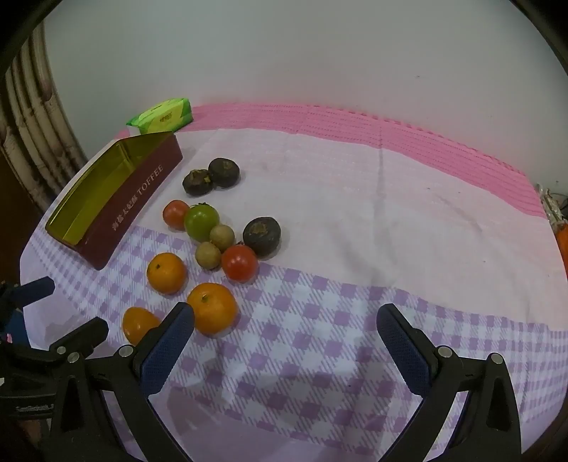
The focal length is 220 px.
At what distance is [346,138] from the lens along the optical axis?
1.092 ft

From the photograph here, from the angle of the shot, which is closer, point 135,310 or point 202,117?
point 135,310

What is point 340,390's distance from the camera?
5.24 inches

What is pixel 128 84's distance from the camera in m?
0.432

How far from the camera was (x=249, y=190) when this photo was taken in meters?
0.260

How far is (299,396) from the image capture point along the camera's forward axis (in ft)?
0.435

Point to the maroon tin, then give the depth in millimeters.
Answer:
[142, 199], 255 millimeters

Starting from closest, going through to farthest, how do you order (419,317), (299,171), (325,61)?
(419,317) → (299,171) → (325,61)

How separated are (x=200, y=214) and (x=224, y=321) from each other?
105 mm

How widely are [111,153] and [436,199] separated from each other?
0.570m

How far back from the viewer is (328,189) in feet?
0.837

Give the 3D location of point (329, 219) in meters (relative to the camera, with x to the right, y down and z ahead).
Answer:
(0.047, -0.023, 0.228)

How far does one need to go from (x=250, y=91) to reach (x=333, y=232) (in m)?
0.426

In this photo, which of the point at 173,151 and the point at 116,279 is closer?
the point at 116,279

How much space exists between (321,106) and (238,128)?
0.641 feet

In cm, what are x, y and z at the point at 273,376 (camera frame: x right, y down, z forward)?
(-0.8, 10.2, 14.3)

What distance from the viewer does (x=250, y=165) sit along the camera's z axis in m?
0.293

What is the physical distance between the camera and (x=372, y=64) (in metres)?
0.303
